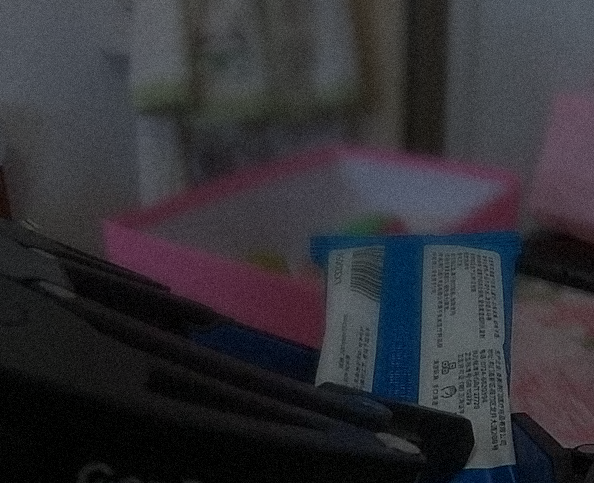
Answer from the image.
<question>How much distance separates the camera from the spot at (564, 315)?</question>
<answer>0.4 m</answer>
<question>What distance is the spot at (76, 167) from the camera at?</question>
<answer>1.5 m</answer>
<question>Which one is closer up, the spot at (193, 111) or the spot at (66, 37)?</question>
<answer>the spot at (193, 111)</answer>
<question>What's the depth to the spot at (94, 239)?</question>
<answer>1.6 m</answer>
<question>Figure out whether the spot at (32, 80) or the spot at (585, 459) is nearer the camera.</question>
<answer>the spot at (585, 459)</answer>
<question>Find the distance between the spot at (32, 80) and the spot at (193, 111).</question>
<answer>0.6 m</answer>
